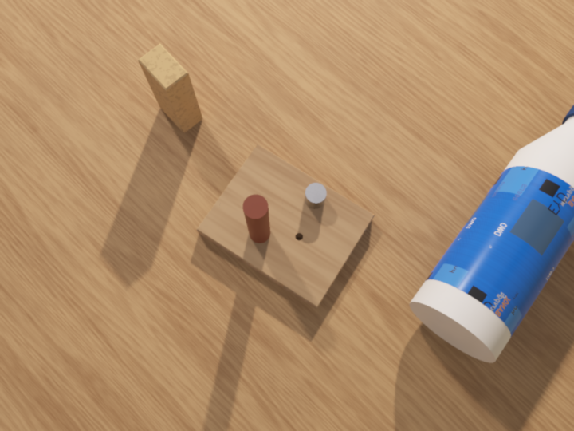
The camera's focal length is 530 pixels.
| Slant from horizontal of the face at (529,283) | 34° |
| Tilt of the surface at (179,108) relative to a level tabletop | 90° |
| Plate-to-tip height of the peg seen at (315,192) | 12 millimeters |
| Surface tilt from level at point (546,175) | 21° |
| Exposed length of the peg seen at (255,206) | 54 millimeters |
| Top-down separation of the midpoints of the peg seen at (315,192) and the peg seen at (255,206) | 39 millimeters |
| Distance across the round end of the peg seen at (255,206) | 13 millimeters |
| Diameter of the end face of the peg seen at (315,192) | 12 millimeters |
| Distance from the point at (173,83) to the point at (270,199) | 87 millimeters |
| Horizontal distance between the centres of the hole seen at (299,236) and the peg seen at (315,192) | 25 millimeters |
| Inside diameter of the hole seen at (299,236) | 5 millimeters |
